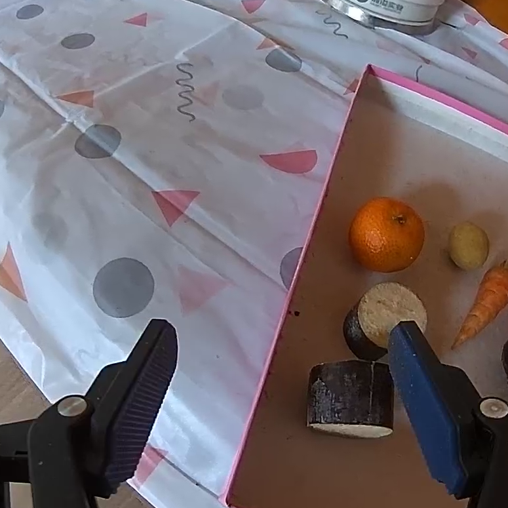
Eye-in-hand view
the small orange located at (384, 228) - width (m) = 0.038
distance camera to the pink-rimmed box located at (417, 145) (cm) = 28.5
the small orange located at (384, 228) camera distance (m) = 0.190
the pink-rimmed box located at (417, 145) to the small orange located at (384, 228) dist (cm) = 12.4
